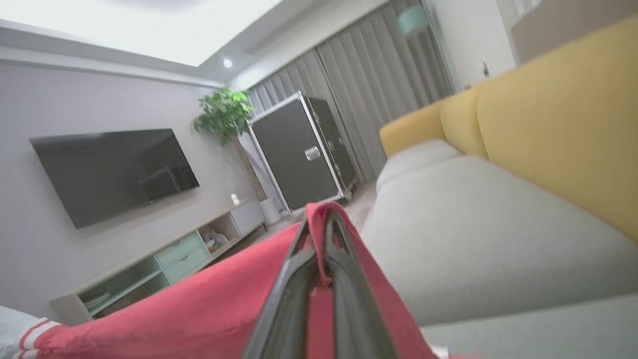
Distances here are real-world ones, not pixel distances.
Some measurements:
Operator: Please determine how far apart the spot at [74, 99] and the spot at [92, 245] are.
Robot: My estimate is 1.28 m.
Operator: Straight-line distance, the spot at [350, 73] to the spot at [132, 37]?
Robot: That's roughly 2.46 m.
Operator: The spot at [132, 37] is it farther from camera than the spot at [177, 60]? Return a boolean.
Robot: false
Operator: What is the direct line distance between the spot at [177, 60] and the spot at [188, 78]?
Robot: Roughly 0.39 m in a straight line.
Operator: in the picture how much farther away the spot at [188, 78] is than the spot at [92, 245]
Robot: 1.39 m farther.
